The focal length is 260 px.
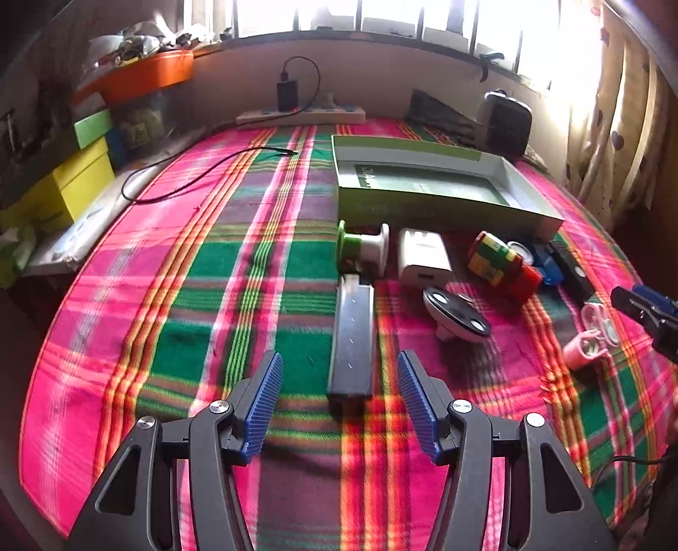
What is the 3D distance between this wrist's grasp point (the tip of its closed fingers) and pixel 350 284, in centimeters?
4.5

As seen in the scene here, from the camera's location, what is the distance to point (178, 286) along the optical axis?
162mm

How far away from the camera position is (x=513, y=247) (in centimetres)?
17.8

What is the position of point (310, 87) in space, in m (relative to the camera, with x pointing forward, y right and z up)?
(0.461, -0.063, 0.454)

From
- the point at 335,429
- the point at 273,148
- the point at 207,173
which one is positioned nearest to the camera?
the point at 335,429

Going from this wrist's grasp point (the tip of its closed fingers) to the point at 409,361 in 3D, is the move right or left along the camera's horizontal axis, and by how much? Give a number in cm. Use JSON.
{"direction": "right", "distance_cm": 3.0}

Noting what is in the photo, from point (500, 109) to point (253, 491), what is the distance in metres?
0.584

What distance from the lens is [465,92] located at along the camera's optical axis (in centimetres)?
44.6

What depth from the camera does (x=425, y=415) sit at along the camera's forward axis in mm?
75

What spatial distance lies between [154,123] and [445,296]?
22.76 inches

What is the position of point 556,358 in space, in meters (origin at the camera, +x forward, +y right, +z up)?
(0.131, 0.153, -0.049)

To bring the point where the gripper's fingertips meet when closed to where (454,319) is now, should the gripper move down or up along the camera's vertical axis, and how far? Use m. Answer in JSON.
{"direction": "up", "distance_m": 0.018}

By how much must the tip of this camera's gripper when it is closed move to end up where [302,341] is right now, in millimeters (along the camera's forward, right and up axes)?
(9, -19, 5)

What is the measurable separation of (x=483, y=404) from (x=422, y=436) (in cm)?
6.4

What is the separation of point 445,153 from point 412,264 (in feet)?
0.749

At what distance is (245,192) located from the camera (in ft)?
0.806

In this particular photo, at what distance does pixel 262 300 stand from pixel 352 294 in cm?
5.6

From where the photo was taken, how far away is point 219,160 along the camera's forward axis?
0.307m

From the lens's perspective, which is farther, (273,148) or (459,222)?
(273,148)

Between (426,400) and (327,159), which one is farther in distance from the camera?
(327,159)

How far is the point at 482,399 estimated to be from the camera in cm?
11.8

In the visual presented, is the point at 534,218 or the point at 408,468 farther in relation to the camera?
the point at 534,218

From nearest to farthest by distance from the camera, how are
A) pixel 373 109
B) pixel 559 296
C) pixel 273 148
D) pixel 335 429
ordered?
pixel 335 429
pixel 559 296
pixel 273 148
pixel 373 109

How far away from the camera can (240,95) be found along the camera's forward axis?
1.496ft

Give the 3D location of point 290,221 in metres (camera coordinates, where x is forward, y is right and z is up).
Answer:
(0.210, -0.040, 0.056)

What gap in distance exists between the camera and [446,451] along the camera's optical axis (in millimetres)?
60

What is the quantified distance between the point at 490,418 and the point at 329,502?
76mm
